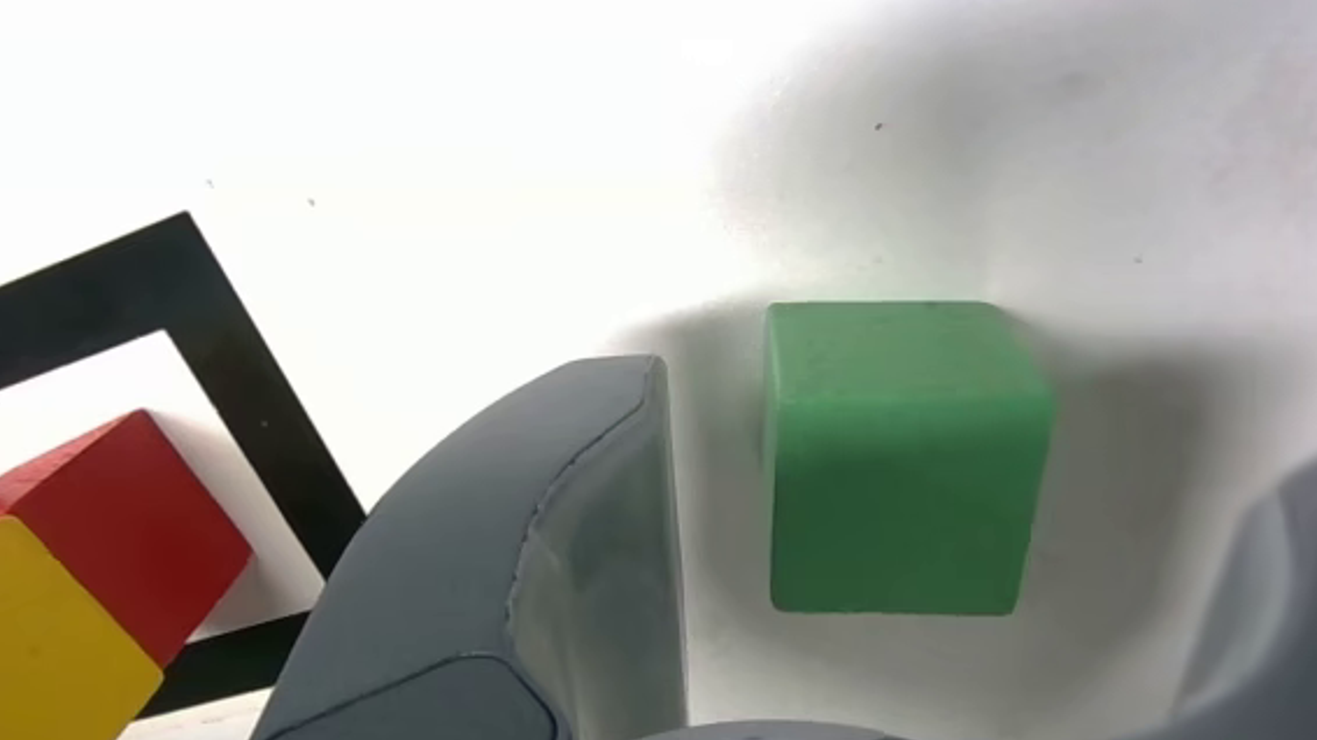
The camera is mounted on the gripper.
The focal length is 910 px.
**What would you say the width of the green cube @ <906, 457> is (centimeters)? Round it. Format: JSON**
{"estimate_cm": 4}

**Given the green cube @ <906, 457> and the stacked red cube @ <105, 531>, return the one closer to the camera. Format: JSON**
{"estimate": "green cube"}

